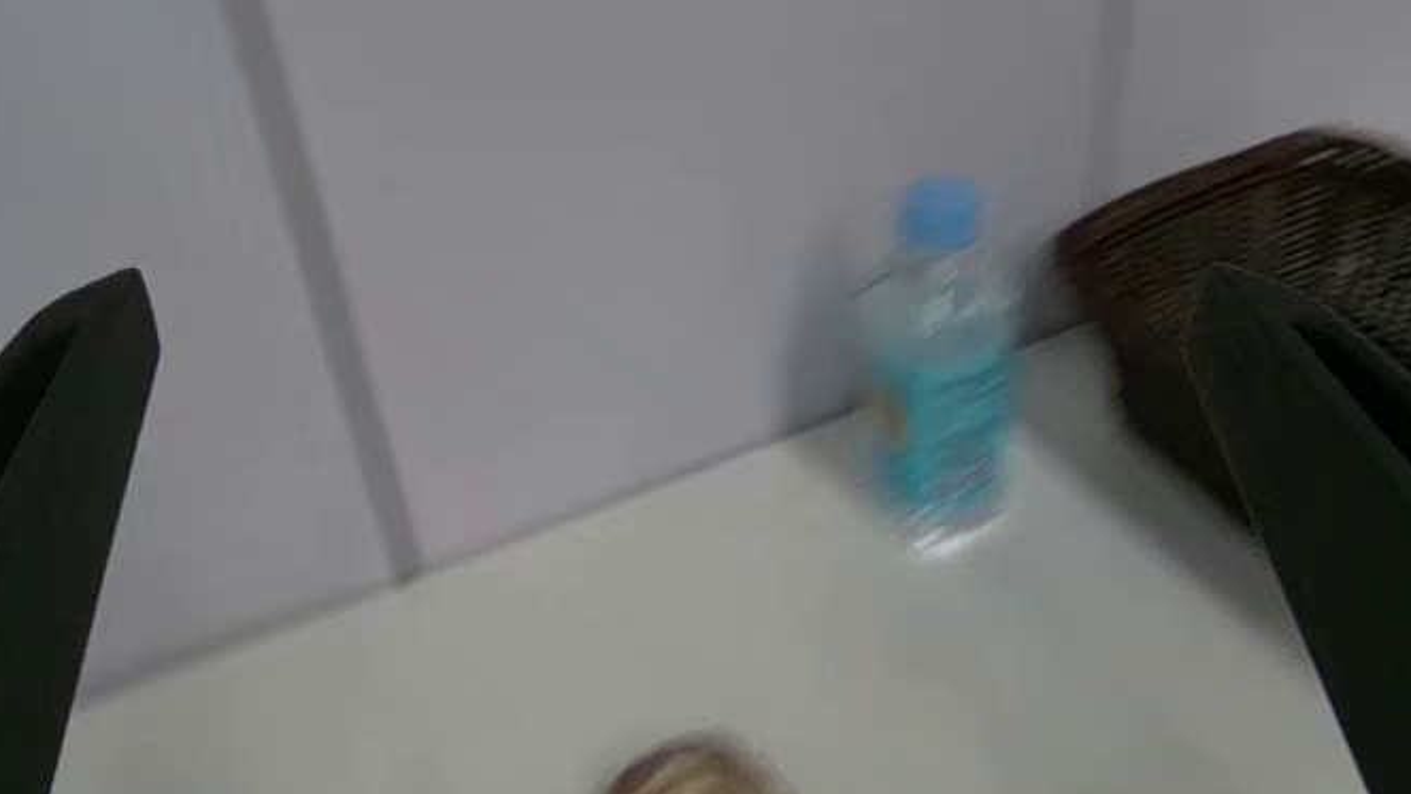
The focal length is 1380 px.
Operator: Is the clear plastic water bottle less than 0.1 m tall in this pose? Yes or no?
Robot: No.
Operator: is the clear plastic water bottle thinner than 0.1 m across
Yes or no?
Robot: Yes.
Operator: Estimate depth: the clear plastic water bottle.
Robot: Close to 0.573 m.
